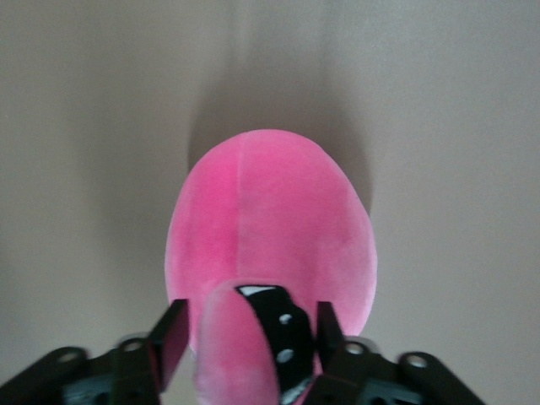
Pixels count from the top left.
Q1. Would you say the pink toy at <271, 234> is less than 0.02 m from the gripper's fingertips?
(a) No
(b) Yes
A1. a

